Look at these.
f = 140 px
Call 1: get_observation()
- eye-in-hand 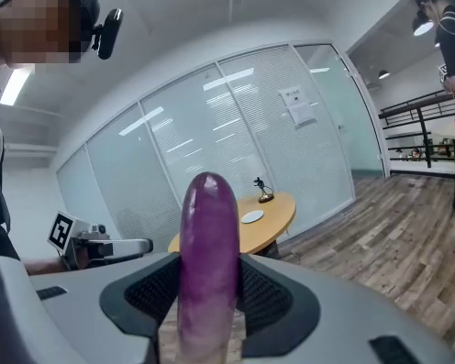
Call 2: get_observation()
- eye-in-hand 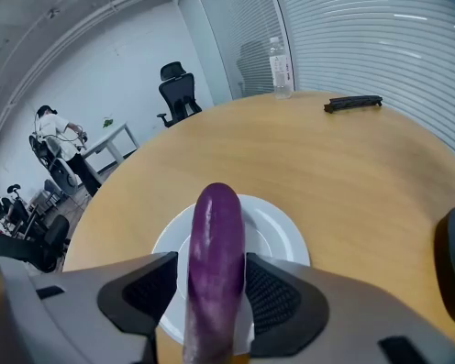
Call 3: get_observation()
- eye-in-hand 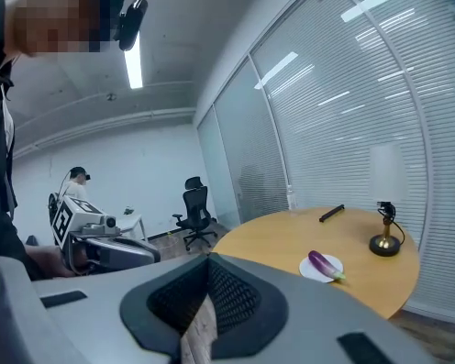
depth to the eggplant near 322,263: 1.3ft
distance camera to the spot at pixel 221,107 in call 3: 6.8ft
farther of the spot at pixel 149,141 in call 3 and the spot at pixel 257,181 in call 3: the spot at pixel 149,141 in call 3
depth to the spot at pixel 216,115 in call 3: 7.4ft
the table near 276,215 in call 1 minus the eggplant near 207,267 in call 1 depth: 2.3ft
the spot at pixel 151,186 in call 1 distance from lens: 5.1ft
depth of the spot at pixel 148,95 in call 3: 8.9ft
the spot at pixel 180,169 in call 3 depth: 10.4ft
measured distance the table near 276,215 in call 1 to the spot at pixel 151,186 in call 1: 4.8ft
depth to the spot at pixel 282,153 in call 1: 5.2ft
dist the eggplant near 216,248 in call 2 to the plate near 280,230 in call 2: 0.2ft
